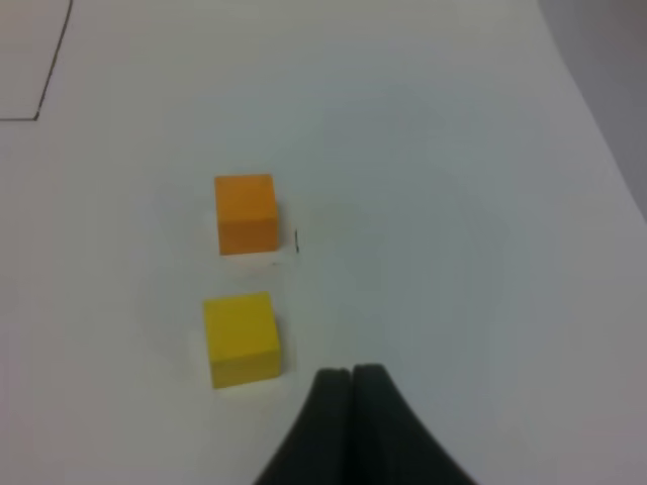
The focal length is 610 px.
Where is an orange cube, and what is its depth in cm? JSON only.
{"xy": [245, 212], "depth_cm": 41.6}
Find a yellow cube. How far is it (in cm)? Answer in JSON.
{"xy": [241, 338], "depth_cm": 36.1}
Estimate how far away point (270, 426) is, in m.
0.371
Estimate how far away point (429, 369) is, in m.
0.407
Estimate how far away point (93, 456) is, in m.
0.350
